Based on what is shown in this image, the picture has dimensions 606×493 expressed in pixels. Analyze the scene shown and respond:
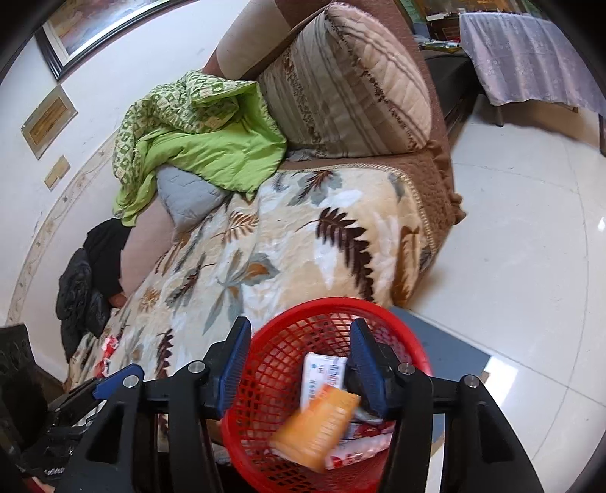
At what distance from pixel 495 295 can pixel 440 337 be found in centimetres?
37.4

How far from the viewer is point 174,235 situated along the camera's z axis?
28.17 inches

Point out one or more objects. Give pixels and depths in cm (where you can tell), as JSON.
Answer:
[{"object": "green quilt", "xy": [197, 140], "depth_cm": 64.3}, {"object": "orange box", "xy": [314, 429]}, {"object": "leaf-patterned blanket", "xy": [284, 243], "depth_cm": 36.3}, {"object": "white packet", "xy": [322, 374], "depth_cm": 26.0}, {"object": "grey mat", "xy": [451, 353], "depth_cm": 27.4}, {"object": "striped cushion", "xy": [349, 91], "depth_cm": 32.6}]

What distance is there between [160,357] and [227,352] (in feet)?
1.179

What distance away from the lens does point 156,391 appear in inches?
2.50

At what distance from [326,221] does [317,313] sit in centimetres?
15.6

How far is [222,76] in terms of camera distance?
2.033 ft

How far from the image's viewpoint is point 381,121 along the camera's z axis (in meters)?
0.326

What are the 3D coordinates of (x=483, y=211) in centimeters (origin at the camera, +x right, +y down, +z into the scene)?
(68.4, -18.9, 65.0)

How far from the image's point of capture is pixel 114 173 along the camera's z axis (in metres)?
0.642

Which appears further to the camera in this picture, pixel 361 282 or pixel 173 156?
pixel 173 156

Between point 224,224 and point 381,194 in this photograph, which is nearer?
point 381,194

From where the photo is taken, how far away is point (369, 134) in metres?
0.364

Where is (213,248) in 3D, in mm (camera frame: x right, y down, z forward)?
(-199, -31, 517)

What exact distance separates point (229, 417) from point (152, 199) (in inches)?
34.49

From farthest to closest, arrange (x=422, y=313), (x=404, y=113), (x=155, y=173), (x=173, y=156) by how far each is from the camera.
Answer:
(x=155, y=173) > (x=173, y=156) > (x=422, y=313) > (x=404, y=113)

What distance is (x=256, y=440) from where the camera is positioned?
0.649 feet

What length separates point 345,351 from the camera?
27.0 cm
